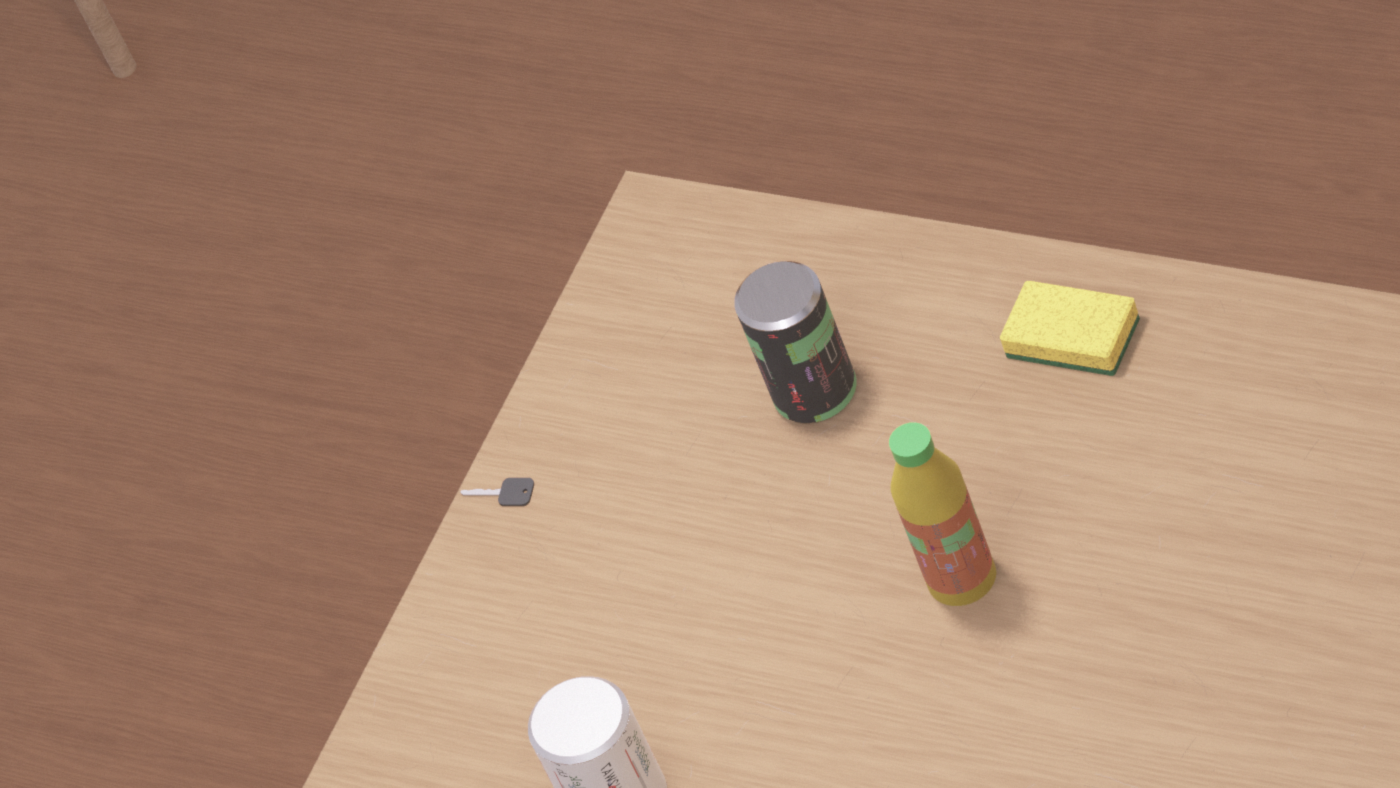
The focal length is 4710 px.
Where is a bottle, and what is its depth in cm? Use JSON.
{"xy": [939, 519], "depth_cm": 333.9}
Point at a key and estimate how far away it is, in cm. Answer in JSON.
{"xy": [508, 492], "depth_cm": 359.5}
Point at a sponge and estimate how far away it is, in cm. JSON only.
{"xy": [1070, 328], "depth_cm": 351.8}
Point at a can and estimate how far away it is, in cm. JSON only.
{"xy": [591, 738], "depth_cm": 329.3}
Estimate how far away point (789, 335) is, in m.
3.476
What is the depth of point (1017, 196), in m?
4.904
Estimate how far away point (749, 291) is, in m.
3.495
